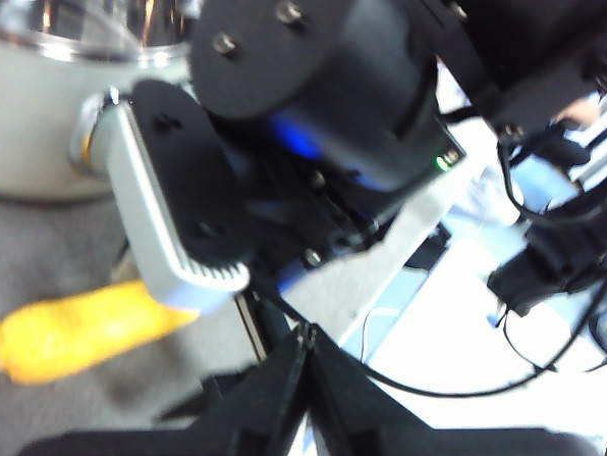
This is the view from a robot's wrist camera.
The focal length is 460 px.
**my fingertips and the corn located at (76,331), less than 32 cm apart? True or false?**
True.

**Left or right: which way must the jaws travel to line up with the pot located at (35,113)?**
left

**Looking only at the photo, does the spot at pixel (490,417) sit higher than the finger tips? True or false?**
False.

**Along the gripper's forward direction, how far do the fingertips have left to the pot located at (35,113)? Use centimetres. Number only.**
16.1

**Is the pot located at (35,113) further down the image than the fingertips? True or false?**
False.

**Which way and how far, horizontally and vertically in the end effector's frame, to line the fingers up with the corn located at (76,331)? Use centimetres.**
13.2 to the left, 6.7 down

